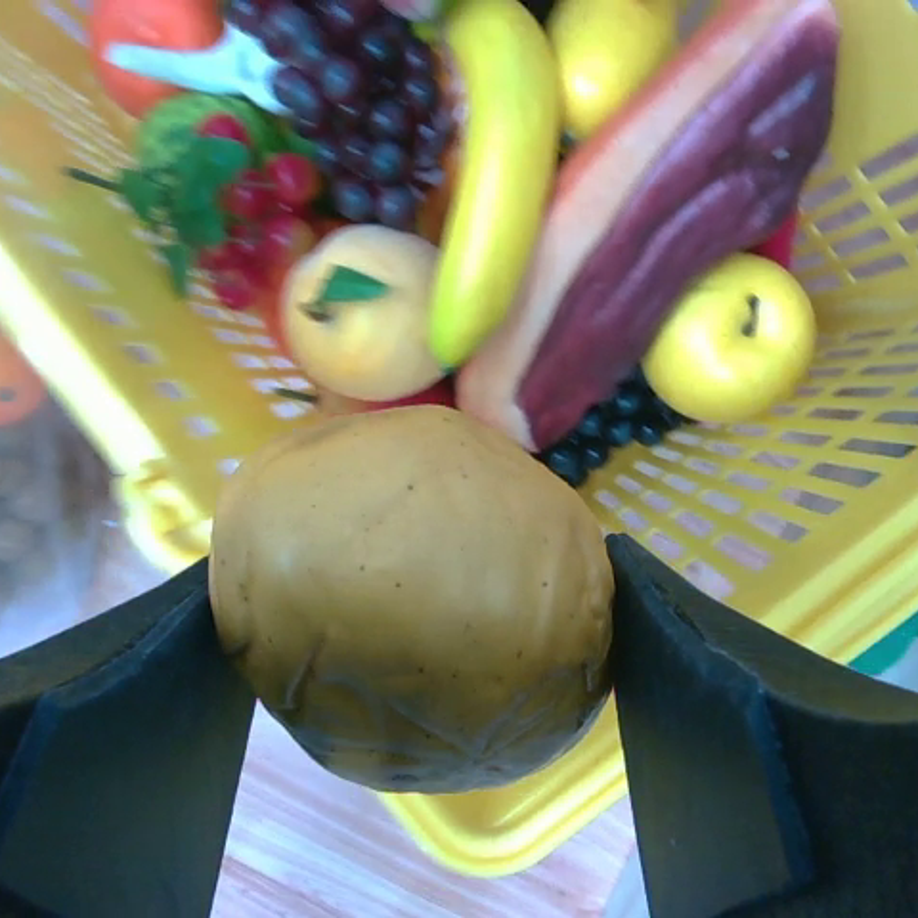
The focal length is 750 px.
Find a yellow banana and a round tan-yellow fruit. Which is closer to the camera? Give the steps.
Yellow banana: at (488, 171), depth ≈ 28.4 cm
Round tan-yellow fruit: at (410, 593), depth ≈ 9.9 cm
Compare the depths: 9.9 < 28.4
Closer: round tan-yellow fruit
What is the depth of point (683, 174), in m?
0.289
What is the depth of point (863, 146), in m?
0.314
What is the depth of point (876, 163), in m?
0.315
